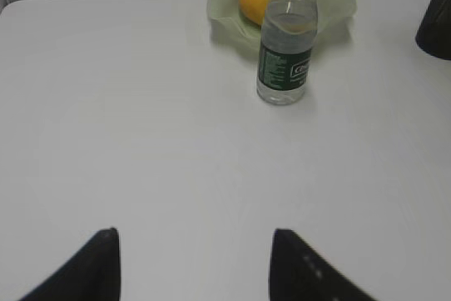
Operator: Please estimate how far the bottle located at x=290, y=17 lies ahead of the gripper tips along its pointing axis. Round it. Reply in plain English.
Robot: The along-axis distance from the fingertips to the bottle located at x=290, y=17 works out to 34cm.
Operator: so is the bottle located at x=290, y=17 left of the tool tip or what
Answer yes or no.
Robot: no
